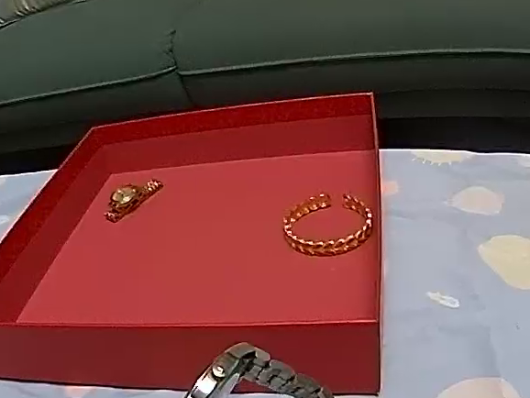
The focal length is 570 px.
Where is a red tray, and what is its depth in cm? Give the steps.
Position in the image: (142, 298)
Edge pixels: (3, 238), (382, 244)
Size in the image = √((382 − 3)² + (244 − 238)²) = 379 px
Actual size ≈ 24.6 cm
Depth = focal length × actual size / size in the image = 570 × 24.6 / 379 = 37.0 cm
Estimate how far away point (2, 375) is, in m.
0.327
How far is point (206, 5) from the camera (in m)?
0.965
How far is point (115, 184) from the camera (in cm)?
47.8
